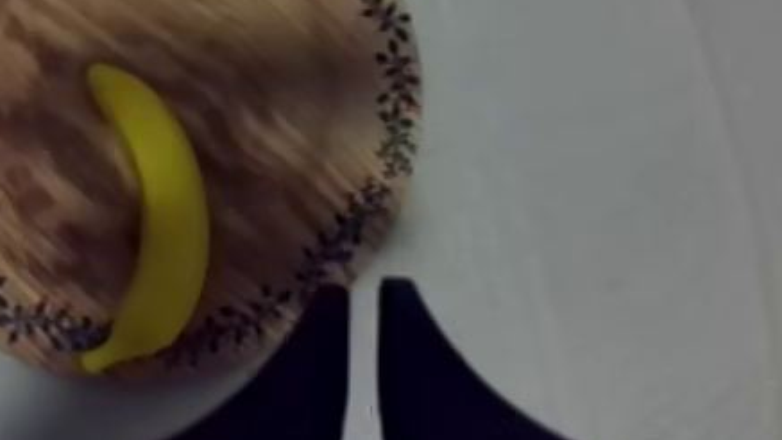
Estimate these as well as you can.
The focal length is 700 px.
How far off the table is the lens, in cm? about 35.3 cm
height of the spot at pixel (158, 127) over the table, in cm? about 3.1 cm
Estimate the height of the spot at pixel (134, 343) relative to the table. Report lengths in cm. about 2.6 cm
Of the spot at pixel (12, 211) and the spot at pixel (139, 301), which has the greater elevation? the spot at pixel (139, 301)
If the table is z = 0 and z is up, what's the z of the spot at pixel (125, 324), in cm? about 2.4 cm
